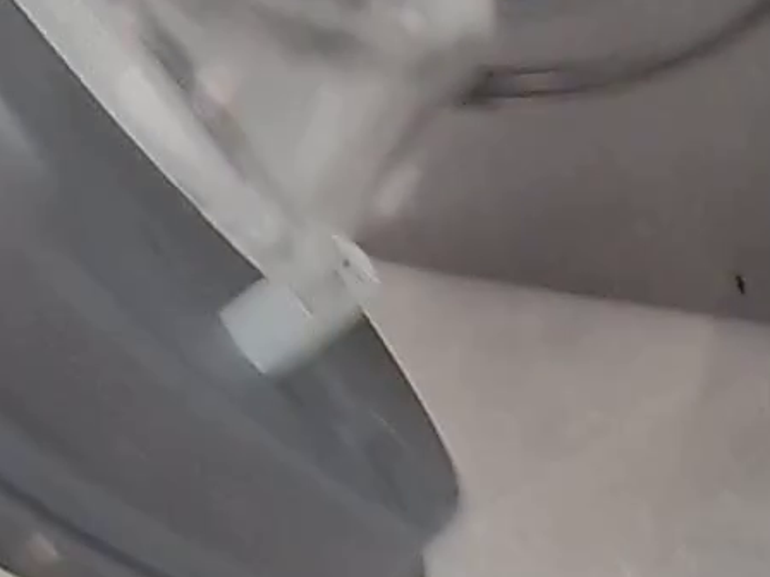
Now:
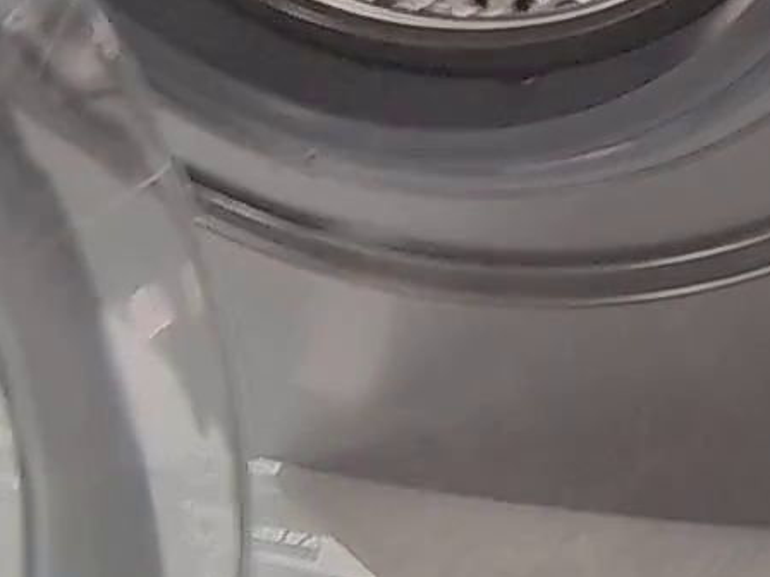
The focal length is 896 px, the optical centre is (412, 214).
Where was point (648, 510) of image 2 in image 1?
[579, 289]
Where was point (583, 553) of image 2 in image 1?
[527, 322]
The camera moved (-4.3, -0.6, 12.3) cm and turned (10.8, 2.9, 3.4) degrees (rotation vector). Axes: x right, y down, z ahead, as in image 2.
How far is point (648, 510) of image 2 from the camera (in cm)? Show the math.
In image 1: (579, 289)
Lens distortion: too large to triangulate
Estimated depth ≈ 50.2 cm
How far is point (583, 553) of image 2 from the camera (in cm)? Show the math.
In image 1: (527, 322)
Lens distortion: too large to triangulate
Estimated depth ≈ 52.6 cm
